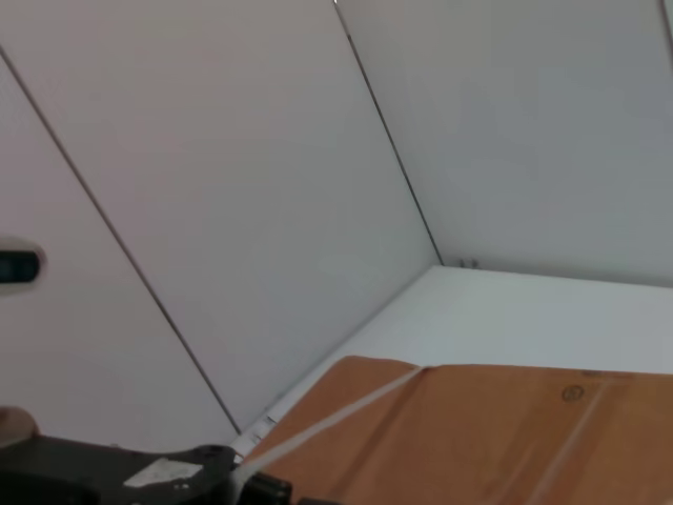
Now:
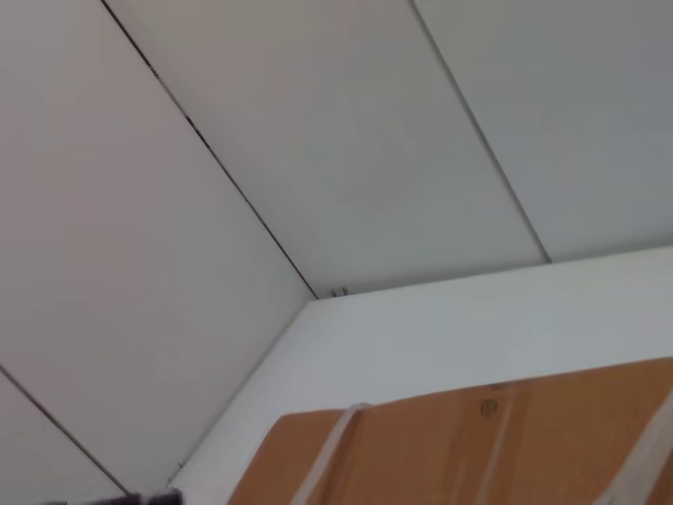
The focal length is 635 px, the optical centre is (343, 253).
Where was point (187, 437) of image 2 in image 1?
[291, 372]
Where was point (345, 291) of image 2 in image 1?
[474, 265]
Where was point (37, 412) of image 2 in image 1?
[161, 319]
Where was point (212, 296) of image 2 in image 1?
[341, 240]
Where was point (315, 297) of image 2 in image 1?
[442, 263]
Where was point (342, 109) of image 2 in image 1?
[529, 74]
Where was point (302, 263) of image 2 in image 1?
[435, 225]
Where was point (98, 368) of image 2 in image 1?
[223, 289]
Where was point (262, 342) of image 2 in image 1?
[378, 296]
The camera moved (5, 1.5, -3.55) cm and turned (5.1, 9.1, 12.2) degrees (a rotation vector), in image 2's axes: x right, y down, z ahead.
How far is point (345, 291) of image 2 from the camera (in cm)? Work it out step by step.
Match in image 1: (474, 265)
Lens distortion: small
Without the rotation = (474, 265) rotated by (-5.1, -9.1, -12.2) degrees = (378, 304)
Disparity in x = 378 − 345 = 33 px
Pixels from centre = 378 − 343 = 35 px
Depth = (focal length × move right − pixels from centre × move ahead) / disparity = (635 × 5 − 35 × (-3.55)) / 33 = (3175 − (-124.25)) / 33 = 3299.25 / 33 = 100.0 cm
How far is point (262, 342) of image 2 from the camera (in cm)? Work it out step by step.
Match in image 1: (378, 296)
Lens distortion: small
Without the rotation = (378, 296) rotated by (-5.1, -9.1, -12.2) degrees = (292, 355)
Disparity in x = 292 − 262 = 30 px
Pixels from centre = 292 − 343 = -51 px
Depth = (focal length × move right − pixels from centre × move ahead) / disparity = (635 × 5 − (-51) × (-3.55)) / 30 = (3175 − 181.05) / 30 = 2993.95 / 30 = 99.8 cm
